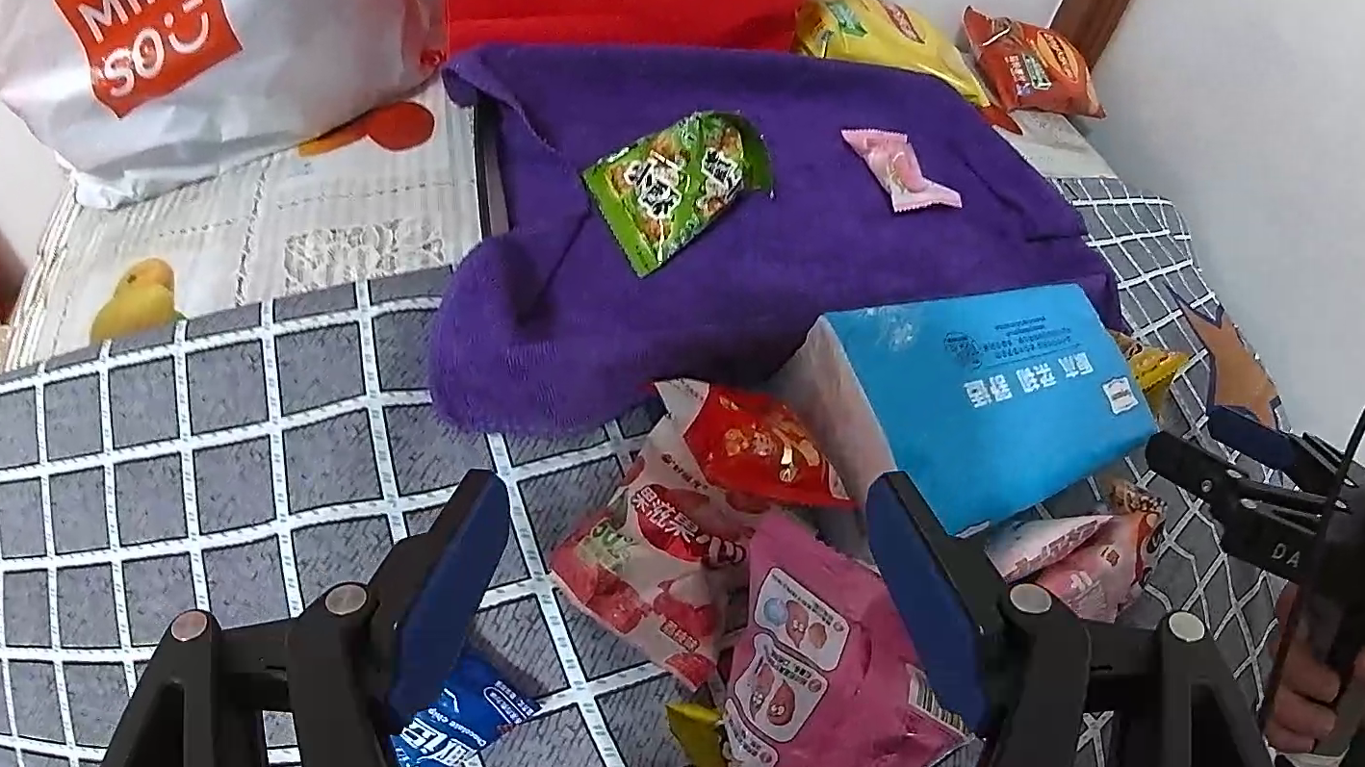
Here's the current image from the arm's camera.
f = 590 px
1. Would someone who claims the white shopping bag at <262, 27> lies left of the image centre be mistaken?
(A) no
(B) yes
A
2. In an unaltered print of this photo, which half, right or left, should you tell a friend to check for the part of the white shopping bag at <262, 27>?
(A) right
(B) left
B
